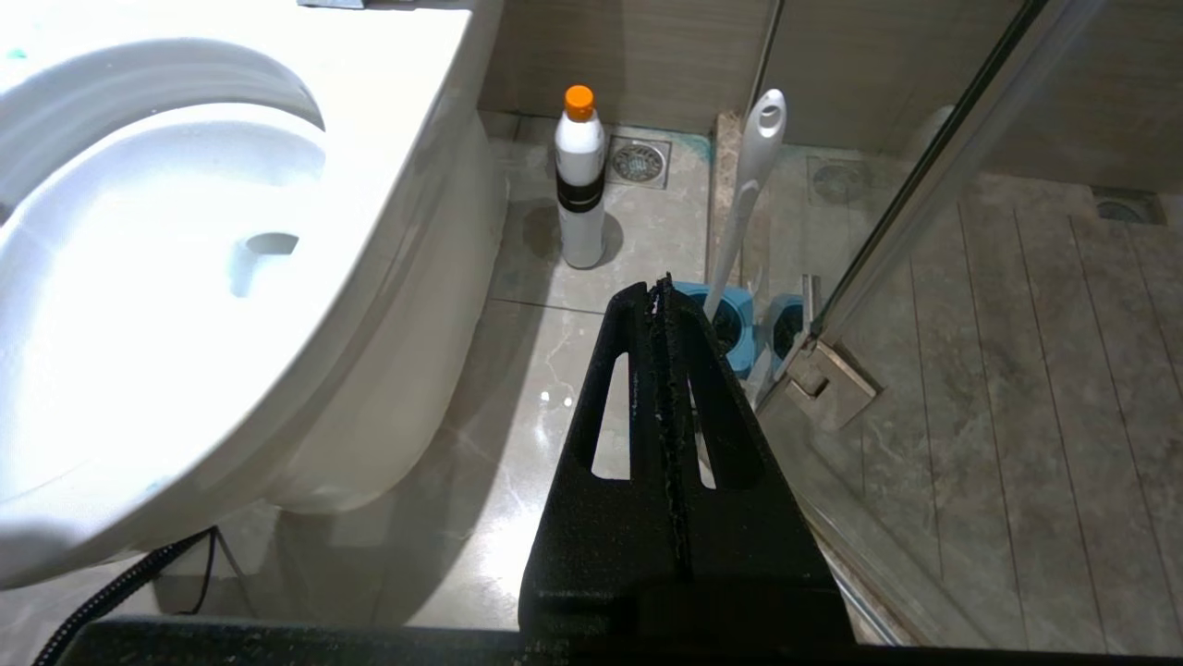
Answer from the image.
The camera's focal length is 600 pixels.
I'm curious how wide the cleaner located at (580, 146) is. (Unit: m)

0.054 metres.

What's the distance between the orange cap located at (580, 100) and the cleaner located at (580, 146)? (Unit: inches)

1.9 inches.

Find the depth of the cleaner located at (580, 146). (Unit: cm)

65.3 centimetres.

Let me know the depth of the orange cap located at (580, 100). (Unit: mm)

630 millimetres.

